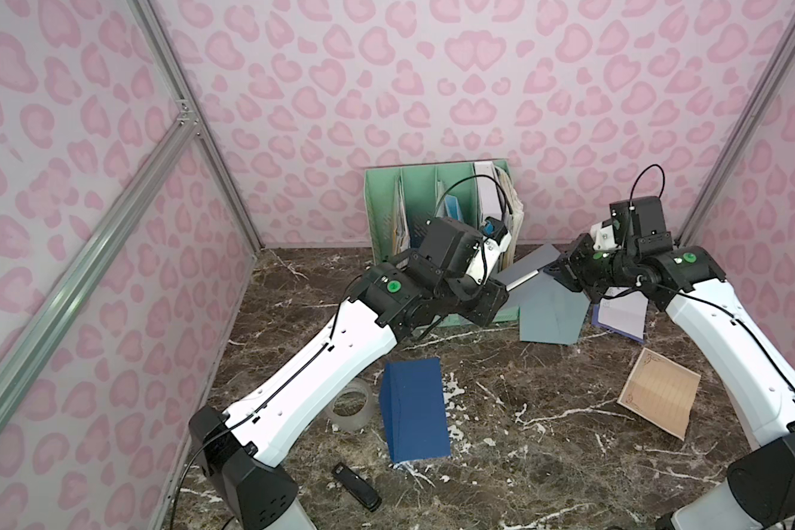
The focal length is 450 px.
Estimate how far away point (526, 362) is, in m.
1.000
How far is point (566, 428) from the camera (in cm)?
90.6
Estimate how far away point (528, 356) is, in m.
1.013
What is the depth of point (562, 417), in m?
0.920
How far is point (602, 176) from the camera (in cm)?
111.5
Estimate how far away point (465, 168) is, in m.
1.024
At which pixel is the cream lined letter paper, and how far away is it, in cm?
(662, 391), 95.5 cm
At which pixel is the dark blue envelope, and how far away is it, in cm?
(415, 416), 92.1 cm
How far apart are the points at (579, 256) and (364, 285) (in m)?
0.356
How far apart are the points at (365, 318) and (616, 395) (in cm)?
67.0
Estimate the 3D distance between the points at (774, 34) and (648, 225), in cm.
60.5
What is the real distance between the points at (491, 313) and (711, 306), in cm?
26.7
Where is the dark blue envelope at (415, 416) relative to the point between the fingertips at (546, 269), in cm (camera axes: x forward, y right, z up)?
12.7, -24.3, -29.9
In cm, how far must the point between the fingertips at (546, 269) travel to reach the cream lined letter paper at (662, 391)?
41.5
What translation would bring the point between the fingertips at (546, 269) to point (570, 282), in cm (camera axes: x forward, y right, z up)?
-7.8, 2.1, -2.3
